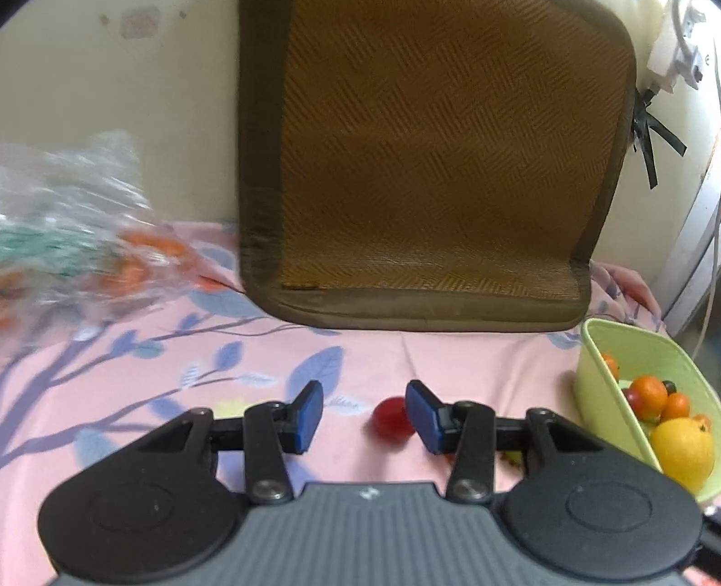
> which is deeper the surface at (385, 359) or the surface at (330, 217)
The surface at (330, 217)
> The surface at (336, 298): how much farther than the surface at (330, 408), in millimetres?
72 millimeters
> For my depth test, please say which of the surface at (320, 20) and the surface at (545, 298) is the farther object.
The surface at (545, 298)
> Estimate depth: the surface at (387, 165). Report lengths in millimetres.
267 millimeters
> How far is the surface at (320, 20) away from the surface at (545, 298), in millimetres?
311 millimeters
> What's the straight distance from the surface at (387, 165) over to the surface at (330, 408), in millimetres?
200 millimeters
> Give the 3D distance separating the surface at (336, 298) and the surface at (330, 217). Report lengths in millimetres.
91 millimeters
